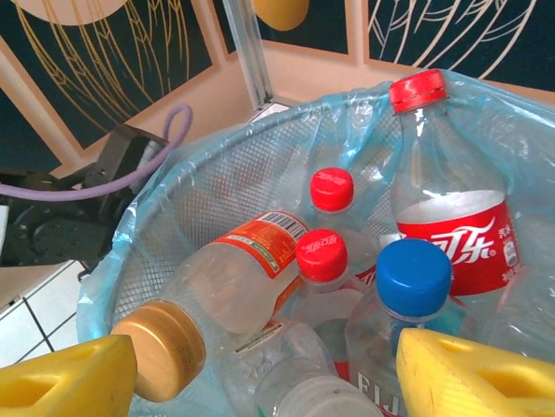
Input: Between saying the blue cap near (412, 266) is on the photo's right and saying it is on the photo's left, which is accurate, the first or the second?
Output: the first
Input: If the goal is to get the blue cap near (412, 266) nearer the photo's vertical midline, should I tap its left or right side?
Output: right
